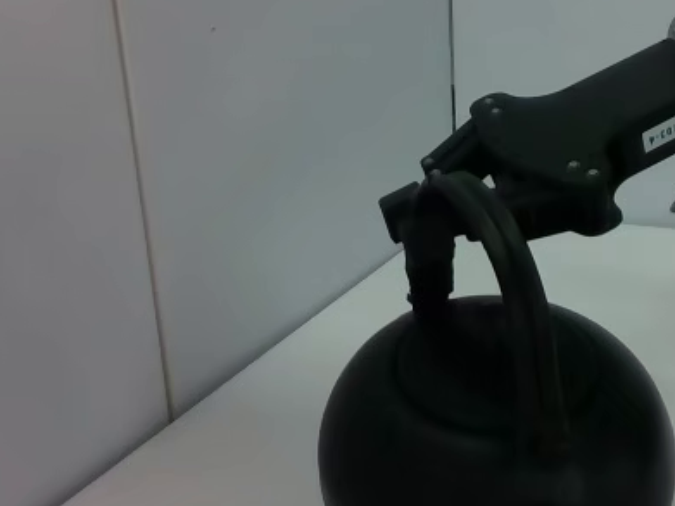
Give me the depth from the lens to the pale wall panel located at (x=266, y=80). 659 mm or so.
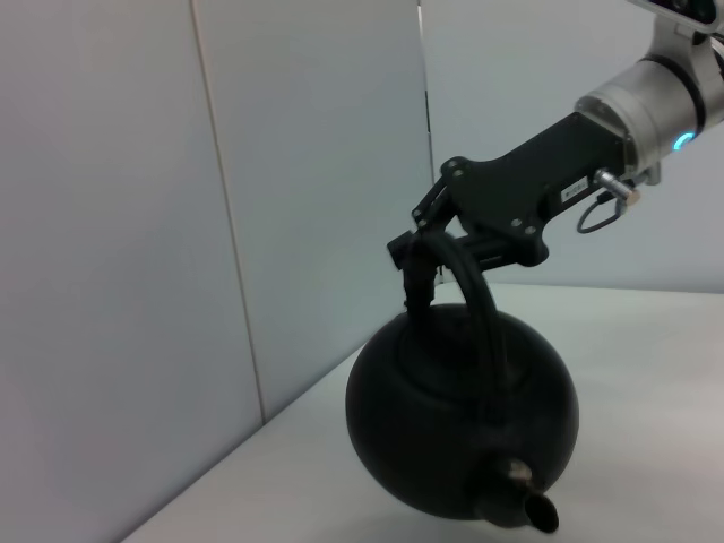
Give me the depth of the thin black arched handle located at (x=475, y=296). 342 mm or so.
